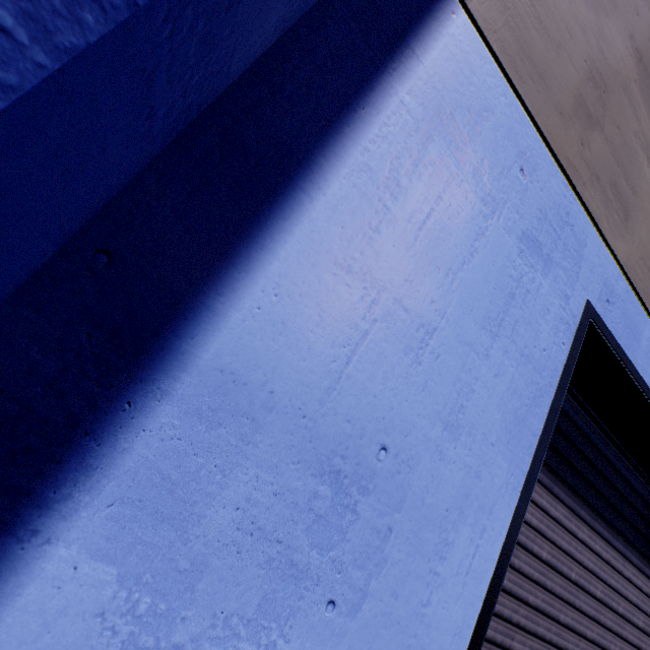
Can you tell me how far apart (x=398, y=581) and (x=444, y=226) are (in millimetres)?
1353

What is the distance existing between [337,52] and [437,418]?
138 cm

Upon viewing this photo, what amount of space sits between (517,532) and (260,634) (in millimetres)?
1197

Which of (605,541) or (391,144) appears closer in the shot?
(391,144)

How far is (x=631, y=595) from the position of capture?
8.82 feet

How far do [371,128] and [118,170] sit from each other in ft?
2.82

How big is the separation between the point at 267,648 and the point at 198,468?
58 cm

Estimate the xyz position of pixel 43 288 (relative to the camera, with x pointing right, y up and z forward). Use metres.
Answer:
(-0.63, 0.08, 0.73)

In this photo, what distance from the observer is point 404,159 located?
4.10 ft

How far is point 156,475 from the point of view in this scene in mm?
821

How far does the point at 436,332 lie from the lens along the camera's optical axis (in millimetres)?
1296

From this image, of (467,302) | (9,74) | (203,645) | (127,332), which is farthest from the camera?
(467,302)

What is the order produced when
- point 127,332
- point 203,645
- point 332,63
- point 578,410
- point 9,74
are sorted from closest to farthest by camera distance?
point 9,74, point 127,332, point 203,645, point 332,63, point 578,410

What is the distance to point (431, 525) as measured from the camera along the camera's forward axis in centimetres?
125

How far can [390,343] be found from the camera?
1.19 metres

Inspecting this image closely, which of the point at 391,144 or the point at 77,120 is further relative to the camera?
the point at 391,144

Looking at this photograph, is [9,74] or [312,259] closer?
[9,74]

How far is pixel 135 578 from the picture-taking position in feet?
2.60

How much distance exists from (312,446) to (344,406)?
16 centimetres

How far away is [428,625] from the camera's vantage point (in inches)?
48.0

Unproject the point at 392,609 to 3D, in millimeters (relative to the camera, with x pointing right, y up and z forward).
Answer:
(238, -1004, 1146)

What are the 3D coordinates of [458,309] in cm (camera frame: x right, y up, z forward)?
(56, 7, 136)

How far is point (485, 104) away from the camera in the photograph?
58.9 inches
